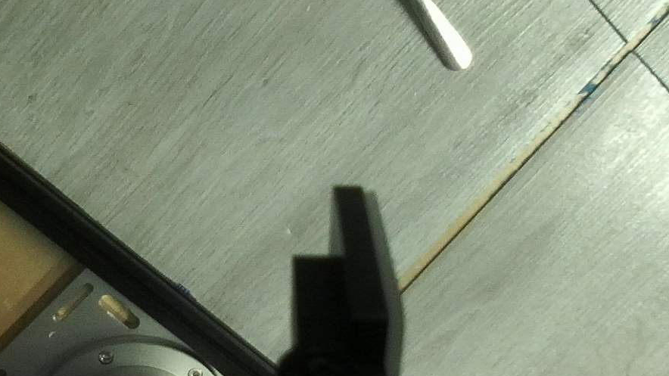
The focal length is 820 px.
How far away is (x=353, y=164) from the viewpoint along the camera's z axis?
1.627 feet

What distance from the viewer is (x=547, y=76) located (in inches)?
20.06

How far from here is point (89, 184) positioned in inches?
18.29

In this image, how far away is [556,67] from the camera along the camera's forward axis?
509mm

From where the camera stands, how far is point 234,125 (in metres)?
0.475

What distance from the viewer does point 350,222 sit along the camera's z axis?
5.16 inches

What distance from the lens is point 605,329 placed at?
22.11 inches

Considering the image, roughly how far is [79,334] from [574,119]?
0.332 metres

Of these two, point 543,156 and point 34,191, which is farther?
point 543,156

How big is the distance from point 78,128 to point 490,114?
0.245 metres

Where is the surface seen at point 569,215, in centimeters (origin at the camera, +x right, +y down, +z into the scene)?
(15.0, 1.8, 53.5)

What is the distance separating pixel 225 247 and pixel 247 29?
130mm

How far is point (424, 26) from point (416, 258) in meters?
0.143

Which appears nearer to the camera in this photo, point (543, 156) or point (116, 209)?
point (116, 209)

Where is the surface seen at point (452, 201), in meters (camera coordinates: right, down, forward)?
(0.073, 0.009, 0.516)

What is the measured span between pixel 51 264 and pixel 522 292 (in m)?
0.299

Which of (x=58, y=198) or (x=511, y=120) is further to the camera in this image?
(x=511, y=120)

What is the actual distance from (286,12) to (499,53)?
131 millimetres

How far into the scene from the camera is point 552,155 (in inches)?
20.58

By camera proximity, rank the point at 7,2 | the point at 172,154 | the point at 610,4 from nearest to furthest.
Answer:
the point at 7,2 → the point at 172,154 → the point at 610,4

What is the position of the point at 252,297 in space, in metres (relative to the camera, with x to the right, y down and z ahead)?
(-0.051, 0.068, 0.503)

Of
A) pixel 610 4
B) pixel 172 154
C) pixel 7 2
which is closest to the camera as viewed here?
pixel 7 2

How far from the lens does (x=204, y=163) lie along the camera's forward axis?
47.6 cm
